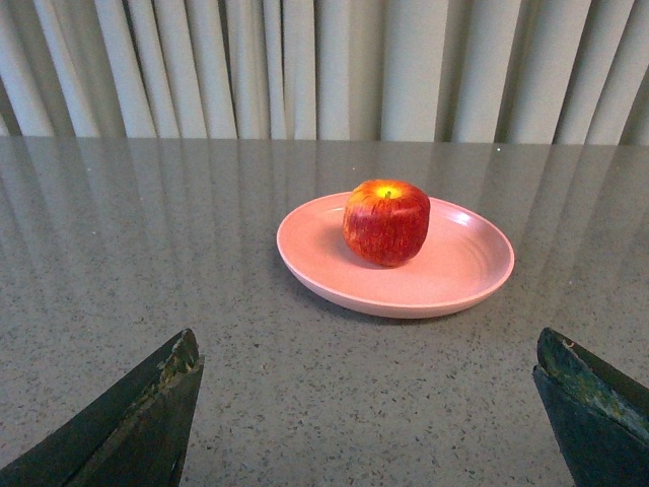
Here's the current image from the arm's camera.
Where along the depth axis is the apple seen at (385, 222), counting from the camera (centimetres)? Approx. 30.7 cm
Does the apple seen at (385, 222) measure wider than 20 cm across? No
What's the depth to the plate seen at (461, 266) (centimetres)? Approx. 34.5 cm
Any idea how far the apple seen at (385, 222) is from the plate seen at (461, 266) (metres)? Approx. 0.088 m
